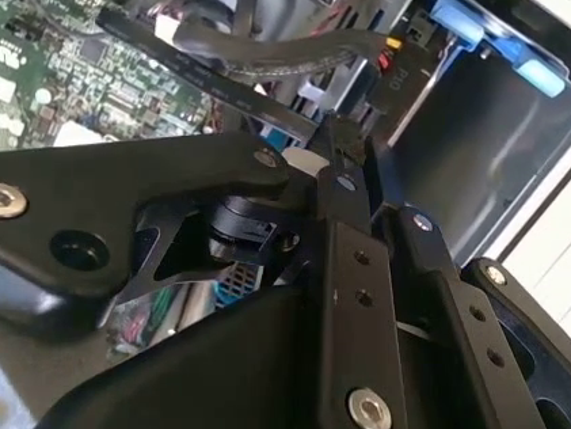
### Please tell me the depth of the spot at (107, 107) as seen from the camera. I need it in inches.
12.2

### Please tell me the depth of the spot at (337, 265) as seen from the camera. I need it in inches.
3.4

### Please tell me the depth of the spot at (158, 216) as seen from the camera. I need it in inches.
3.6

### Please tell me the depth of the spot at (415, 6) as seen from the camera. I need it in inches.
6.2

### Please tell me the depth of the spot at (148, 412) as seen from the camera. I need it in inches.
2.4

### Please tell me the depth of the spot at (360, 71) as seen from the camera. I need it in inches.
6.8

